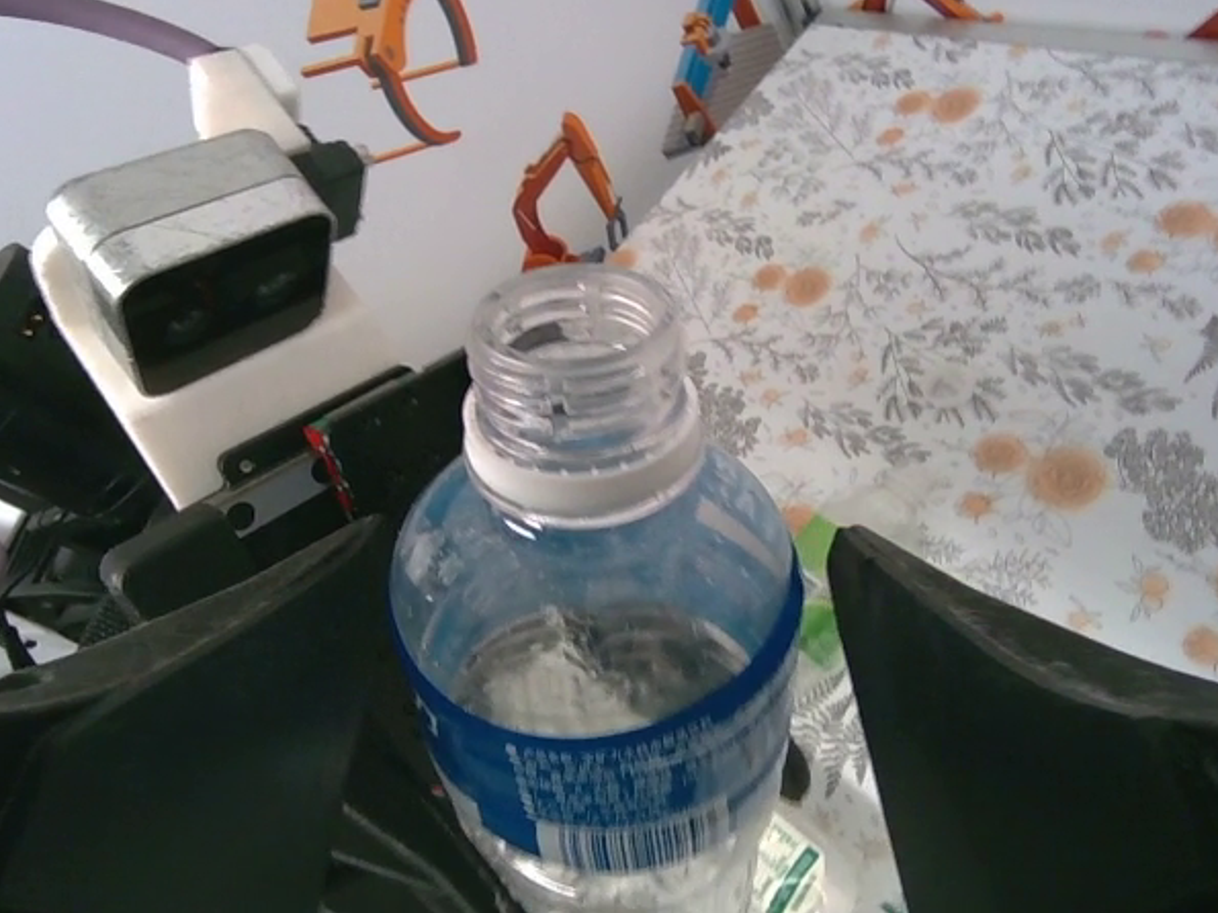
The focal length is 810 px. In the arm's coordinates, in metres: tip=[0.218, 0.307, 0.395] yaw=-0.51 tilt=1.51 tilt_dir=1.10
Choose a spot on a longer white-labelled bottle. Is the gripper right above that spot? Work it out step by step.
Longer white-labelled bottle: at (598, 576)
Where the gripper would land: (992, 849)
Offset right in the image ≈ 0.003 m
Offset up in the image ≈ -0.011 m, ignoring height (the point only appears above the landing spot because of the viewpoint)
Image right, in the arm's axes = (cos(yaw), sin(yaw)) = (cos(-0.51), sin(-0.51)) = (0.873, -0.488)
Image up, in the arm's axes = (-sin(yaw), cos(yaw)) = (0.488, 0.873)
Move = offset right × image right + offset up × image up = 0.003 × (0.873, -0.488) + (-0.011) × (0.488, 0.873) = (-0.003, -0.011) m
Goal = tip + move = (0.218, 0.307) + (-0.003, -0.011) = (0.215, 0.296) m
Length of the move = √((-0.003)² + (-0.011)²) = 0.011 m
Lined up (within 0.02 m)? 0.011 < 0.02, so yes
